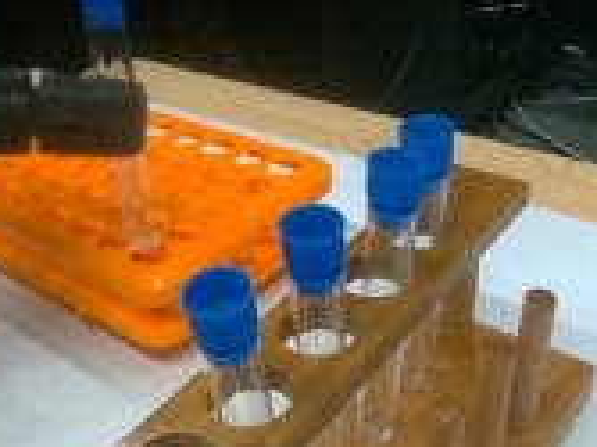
From where the picture was taken, the spot at pixel (x=252, y=109) is about 0.614 m away.
The spot at pixel (x=559, y=94) has a depth from the camera of 2.084 m.
When the spot at pixel (x=216, y=91) and the spot at pixel (x=134, y=209) are compared by distance to the camera, the closer is the spot at pixel (x=134, y=209).
The front-to-back separation from the spot at pixel (x=380, y=323) back to the spot at pixel (x=538, y=216) is 0.200 m.
The image puts the spot at pixel (x=563, y=130) at a depth of 1.916 m.
The straight-line distance between the spot at pixel (x=216, y=91) and the spot at pixel (x=380, y=323) is 0.467 m.
